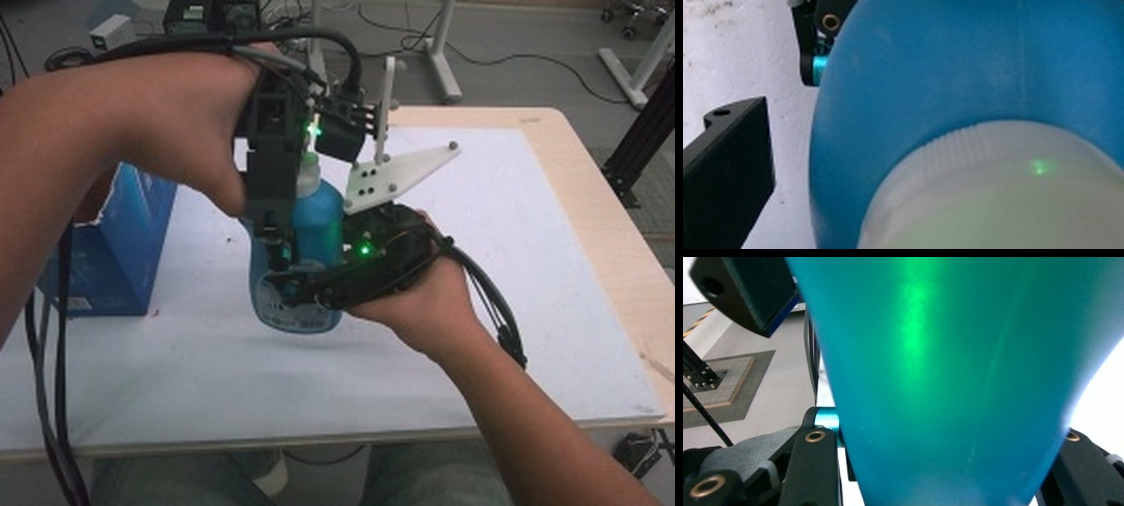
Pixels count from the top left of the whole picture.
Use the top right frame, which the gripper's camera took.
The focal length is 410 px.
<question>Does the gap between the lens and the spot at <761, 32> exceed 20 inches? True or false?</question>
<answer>false</answer>
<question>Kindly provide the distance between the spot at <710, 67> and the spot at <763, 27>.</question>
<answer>1.9 inches</answer>
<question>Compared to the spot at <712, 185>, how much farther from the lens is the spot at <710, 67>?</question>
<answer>8.1 inches</answer>
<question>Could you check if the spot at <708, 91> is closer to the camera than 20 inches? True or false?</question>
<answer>true</answer>
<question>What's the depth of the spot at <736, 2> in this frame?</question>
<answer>10.6 inches</answer>
